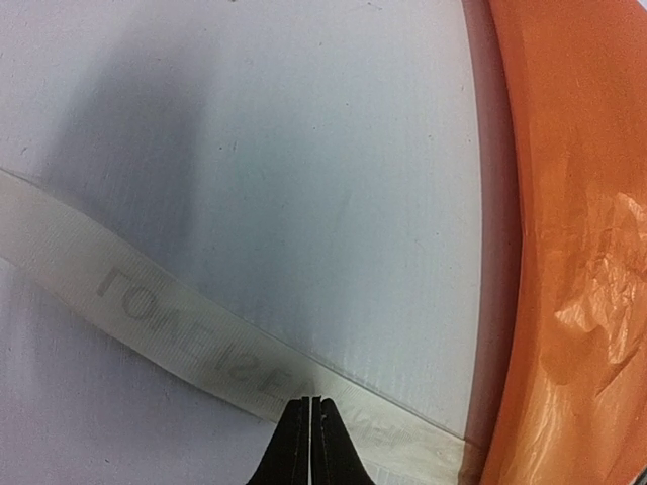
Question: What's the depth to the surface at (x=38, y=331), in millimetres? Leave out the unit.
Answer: 73

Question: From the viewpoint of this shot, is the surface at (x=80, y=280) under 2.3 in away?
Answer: No.

